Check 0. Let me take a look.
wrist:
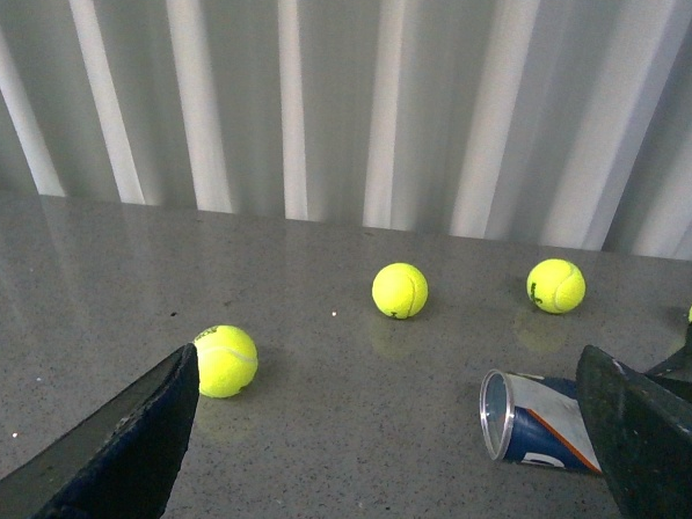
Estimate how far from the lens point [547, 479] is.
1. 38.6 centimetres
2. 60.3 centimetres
1.
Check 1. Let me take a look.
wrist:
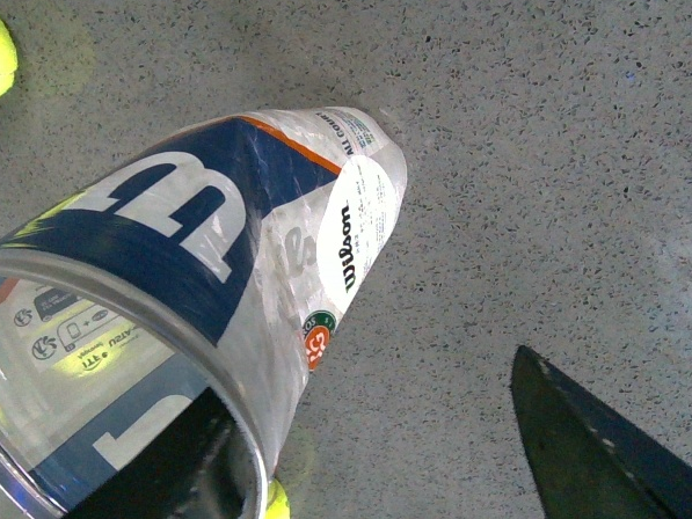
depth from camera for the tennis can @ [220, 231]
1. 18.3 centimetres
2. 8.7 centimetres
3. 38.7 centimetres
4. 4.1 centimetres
2.
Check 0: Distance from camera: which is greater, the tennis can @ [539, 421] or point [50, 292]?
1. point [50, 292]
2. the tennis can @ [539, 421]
1.
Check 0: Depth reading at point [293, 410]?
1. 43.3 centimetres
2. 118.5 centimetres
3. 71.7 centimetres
1.
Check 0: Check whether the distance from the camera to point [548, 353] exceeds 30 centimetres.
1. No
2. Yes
2.
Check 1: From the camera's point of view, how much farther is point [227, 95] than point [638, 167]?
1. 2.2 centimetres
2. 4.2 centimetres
2.
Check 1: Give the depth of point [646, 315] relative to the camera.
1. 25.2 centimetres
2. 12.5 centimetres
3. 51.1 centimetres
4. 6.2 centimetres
1.
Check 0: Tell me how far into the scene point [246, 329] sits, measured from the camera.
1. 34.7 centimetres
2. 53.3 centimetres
2.
